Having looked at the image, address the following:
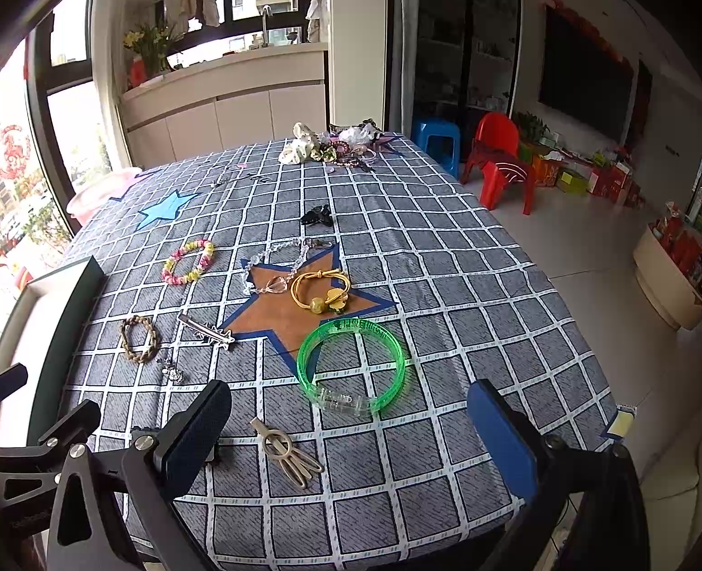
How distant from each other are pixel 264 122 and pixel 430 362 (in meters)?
1.49

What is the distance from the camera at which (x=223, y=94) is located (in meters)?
1.08

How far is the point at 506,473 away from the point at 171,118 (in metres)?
1.70

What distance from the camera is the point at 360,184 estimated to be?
1.342 feet

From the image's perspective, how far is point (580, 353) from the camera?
0.631 ft

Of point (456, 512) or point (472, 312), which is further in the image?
point (472, 312)

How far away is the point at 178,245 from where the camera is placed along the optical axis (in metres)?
0.31

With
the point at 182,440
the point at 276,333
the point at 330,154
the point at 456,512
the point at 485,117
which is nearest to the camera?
the point at 182,440

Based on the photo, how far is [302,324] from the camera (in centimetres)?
22.6

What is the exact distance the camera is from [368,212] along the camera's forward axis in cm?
35.0

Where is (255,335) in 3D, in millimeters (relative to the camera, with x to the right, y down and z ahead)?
(-79, 40, 218)

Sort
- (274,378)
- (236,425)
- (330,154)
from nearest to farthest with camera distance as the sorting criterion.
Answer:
(236,425)
(274,378)
(330,154)

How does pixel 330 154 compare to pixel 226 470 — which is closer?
pixel 226 470

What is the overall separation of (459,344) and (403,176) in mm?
336

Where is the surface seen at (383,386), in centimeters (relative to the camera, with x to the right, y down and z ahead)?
(2.3, 7.1, 18.8)

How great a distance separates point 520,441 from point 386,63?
152.1 centimetres

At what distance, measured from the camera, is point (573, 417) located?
0.16m

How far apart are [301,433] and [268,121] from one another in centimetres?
151.0

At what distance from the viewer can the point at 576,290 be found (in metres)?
1.05

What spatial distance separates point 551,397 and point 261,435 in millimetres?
225

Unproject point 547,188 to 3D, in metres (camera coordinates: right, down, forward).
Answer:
(1.708, -0.877, 1.890)

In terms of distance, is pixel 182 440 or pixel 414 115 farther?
pixel 414 115

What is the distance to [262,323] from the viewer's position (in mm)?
226
